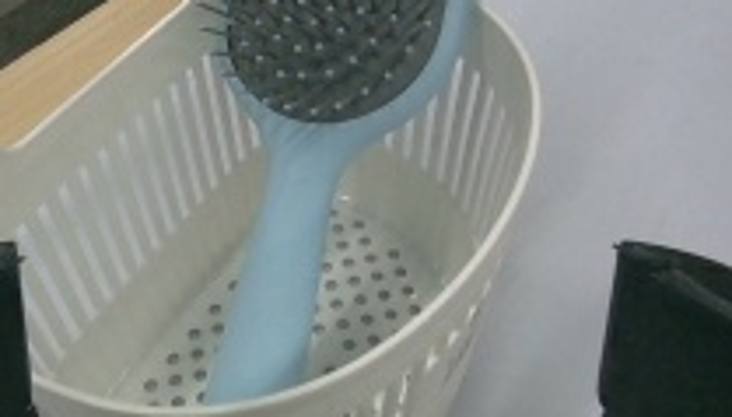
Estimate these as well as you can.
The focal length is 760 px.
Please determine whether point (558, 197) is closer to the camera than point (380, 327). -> no
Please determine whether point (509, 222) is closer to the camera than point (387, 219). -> yes
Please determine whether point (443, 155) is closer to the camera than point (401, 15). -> no
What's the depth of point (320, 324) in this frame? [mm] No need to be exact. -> about 267 millimetres
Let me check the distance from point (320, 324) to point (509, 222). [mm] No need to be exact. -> about 118 millimetres
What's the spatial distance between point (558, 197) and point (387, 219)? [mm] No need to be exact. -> about 75 millimetres
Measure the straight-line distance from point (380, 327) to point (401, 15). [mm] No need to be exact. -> about 113 millimetres
